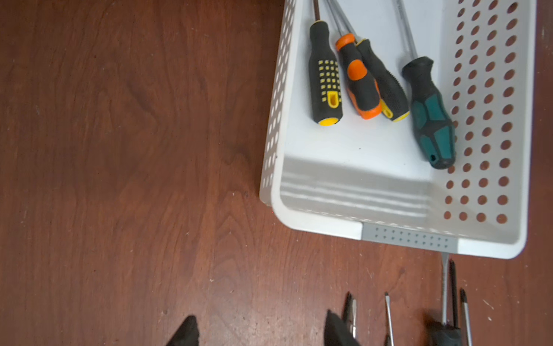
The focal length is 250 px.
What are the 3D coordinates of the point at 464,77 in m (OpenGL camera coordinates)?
(0.195, 0.093, -0.274)

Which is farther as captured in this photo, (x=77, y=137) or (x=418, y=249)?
(x=418, y=249)

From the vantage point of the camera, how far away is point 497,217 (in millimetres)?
224

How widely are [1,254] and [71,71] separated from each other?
14.7cm

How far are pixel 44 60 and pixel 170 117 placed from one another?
0.108 meters

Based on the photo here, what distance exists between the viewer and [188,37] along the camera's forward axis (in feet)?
0.767

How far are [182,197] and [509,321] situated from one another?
0.392 meters

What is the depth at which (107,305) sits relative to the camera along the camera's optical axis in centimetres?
19.8

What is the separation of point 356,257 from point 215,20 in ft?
0.854

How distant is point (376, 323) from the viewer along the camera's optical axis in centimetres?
25.9

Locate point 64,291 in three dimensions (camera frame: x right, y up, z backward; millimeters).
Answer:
(-171, -89, -191)

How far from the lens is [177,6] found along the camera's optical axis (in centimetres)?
23.3

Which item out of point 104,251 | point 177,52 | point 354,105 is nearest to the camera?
point 104,251

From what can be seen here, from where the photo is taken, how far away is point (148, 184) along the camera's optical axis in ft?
0.702

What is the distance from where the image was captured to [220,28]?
242mm

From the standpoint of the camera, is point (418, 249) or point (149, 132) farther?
point (418, 249)

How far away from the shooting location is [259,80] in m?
0.248

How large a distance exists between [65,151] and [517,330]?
1.664 ft

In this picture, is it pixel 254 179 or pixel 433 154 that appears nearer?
pixel 254 179

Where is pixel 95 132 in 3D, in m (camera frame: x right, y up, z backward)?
(-0.154, 0.032, -0.207)

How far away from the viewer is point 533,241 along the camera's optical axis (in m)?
0.321

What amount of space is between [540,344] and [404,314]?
19.4 cm

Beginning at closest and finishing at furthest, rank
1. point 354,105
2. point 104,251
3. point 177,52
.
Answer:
point 104,251 → point 177,52 → point 354,105
